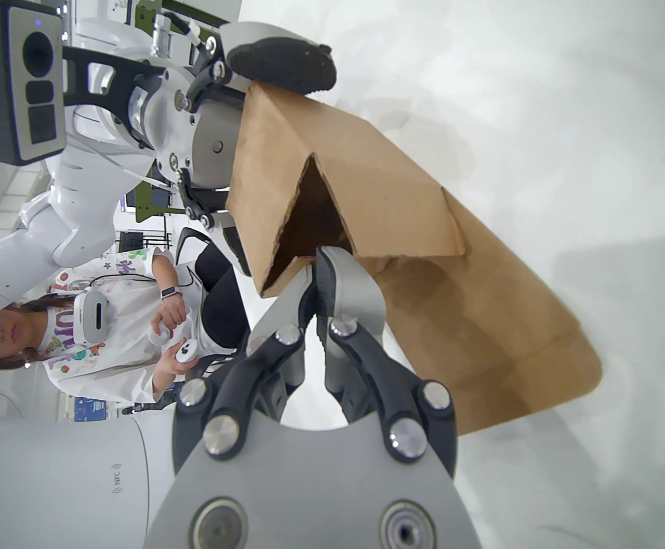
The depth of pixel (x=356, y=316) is 3.5 inches.
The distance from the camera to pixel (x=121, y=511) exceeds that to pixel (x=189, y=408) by 9.2 inches.
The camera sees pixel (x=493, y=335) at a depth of 4.2 inches.
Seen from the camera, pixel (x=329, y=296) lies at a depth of 3.8 inches.
